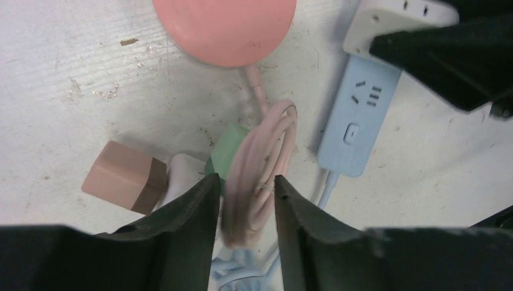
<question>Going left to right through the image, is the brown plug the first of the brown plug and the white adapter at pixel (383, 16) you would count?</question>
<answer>Yes.</answer>
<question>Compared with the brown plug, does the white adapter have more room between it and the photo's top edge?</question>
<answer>No.</answer>
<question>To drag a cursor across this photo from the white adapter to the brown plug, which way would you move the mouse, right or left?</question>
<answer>Left.</answer>
